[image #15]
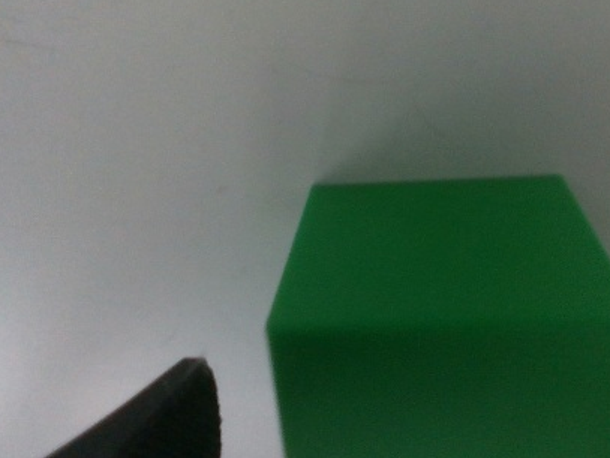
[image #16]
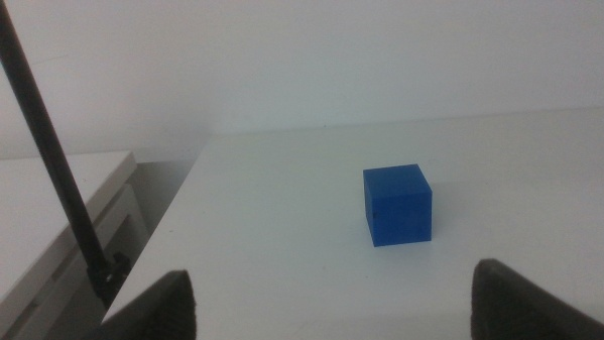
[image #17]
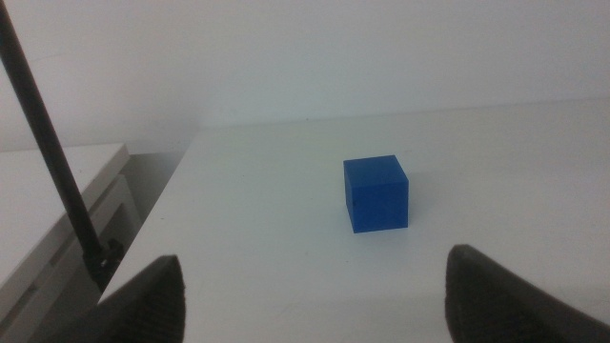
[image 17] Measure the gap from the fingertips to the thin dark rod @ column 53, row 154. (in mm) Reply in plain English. The thin dark rod @ column 53, row 154 sits 423 mm from the gripper's fingertips.
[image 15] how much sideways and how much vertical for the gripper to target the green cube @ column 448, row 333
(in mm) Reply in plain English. Aiming the tool tip at the green cube @ column 448, row 333 without moving forward requires 2 mm right and 26 mm up.
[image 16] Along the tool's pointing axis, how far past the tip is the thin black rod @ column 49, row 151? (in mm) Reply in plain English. The along-axis distance from the fingertips to the thin black rod @ column 49, row 151 works out to 320 mm.
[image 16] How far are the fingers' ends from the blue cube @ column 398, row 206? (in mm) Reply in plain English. The distance from the fingertips to the blue cube @ column 398, row 206 is 265 mm.
